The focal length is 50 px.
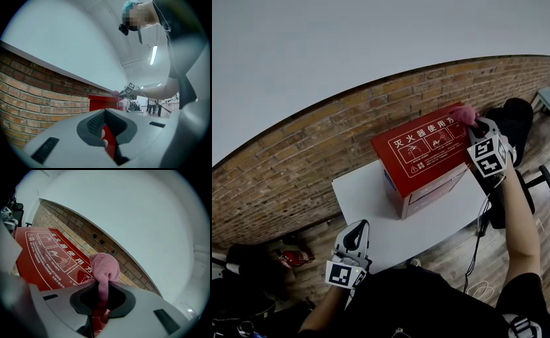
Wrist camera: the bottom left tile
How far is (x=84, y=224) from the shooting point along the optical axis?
372 millimetres

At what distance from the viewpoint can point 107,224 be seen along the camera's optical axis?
236 mm

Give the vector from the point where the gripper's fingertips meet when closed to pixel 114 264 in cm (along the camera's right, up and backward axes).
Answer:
(3.0, 3.3, -0.2)

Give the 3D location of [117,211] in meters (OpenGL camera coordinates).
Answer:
(0.072, 0.240, -0.215)

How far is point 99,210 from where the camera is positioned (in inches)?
8.77

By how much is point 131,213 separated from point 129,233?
12.1cm

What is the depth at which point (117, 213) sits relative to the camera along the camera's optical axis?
219 mm

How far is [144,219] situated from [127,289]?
0.358 metres

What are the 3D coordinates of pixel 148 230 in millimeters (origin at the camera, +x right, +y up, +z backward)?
(257, 143, -216)

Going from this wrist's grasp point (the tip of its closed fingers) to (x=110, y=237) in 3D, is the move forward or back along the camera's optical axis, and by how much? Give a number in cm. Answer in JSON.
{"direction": "forward", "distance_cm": 15.4}

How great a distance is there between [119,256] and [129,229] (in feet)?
0.714

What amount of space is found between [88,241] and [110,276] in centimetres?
36.7

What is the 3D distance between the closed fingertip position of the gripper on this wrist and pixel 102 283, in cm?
2.1

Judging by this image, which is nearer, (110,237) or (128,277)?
(110,237)

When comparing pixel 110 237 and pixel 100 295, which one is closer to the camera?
pixel 100 295

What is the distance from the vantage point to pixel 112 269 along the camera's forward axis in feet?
0.330

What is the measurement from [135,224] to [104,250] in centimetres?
27.5

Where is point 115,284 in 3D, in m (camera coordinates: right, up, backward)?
(0.020, -0.054, -0.080)

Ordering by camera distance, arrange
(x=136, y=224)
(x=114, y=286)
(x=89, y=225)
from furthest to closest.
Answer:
(x=89, y=225)
(x=136, y=224)
(x=114, y=286)

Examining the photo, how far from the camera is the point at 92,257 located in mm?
117

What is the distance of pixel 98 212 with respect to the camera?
22.6cm

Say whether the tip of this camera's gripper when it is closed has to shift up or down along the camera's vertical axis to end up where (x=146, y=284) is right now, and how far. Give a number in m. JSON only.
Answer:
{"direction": "down", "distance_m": 0.279}

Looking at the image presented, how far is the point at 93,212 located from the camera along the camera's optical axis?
0.228 m

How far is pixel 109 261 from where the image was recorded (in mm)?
106

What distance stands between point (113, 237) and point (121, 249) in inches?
6.54

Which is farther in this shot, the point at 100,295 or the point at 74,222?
the point at 74,222

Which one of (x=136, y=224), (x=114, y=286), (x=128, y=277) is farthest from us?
(x=128, y=277)
